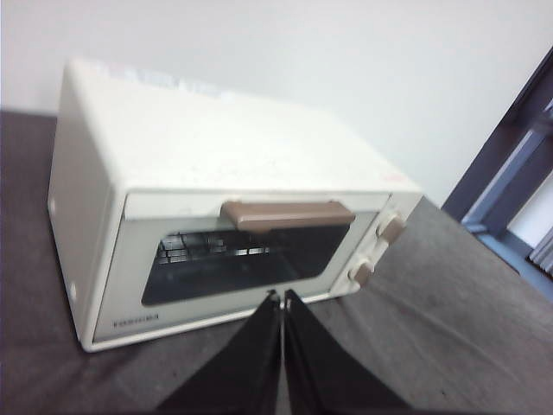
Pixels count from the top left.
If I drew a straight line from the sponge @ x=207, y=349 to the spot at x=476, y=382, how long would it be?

I don't see the sponge anywhere in the frame.

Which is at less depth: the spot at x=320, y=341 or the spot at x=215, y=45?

Should be the spot at x=320, y=341.

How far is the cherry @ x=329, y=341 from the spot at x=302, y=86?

I can't see the cherry here.

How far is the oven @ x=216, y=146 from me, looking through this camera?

It's about 35.0 centimeters away.

